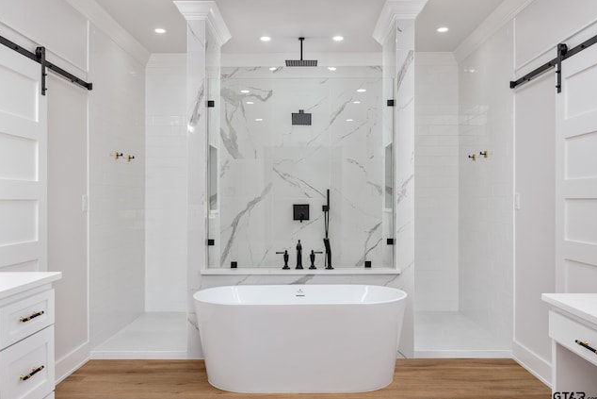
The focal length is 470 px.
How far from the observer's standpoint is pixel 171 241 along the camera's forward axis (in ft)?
16.3

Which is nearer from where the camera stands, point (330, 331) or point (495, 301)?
point (330, 331)

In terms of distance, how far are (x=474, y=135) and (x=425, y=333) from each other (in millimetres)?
1924

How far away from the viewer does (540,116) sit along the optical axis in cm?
322

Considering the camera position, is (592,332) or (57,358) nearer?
(592,332)

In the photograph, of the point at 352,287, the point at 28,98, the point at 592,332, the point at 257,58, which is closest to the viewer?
the point at 592,332

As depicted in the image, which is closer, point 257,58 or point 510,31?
point 510,31

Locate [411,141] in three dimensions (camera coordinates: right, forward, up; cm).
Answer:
(89, 366, 45)

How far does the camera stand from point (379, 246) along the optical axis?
12.9 feet

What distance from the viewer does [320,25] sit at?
408 cm

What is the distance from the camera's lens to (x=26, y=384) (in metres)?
1.95

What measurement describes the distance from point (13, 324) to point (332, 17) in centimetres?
320

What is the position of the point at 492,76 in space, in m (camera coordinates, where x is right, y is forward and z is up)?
(1.68, 4.05, 1.07)

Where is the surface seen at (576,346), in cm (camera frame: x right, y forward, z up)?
(110, 184, -58)

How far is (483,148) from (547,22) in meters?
1.36

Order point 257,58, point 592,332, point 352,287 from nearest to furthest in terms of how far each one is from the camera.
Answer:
point 592,332 → point 352,287 → point 257,58

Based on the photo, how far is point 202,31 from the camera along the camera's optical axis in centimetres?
367

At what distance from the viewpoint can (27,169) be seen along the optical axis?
285 centimetres

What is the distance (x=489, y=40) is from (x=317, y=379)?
319 centimetres

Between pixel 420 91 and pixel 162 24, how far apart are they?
8.72 ft

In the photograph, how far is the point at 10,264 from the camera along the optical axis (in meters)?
2.67

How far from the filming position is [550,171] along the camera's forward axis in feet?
10.1

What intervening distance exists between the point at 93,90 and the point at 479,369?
366 centimetres
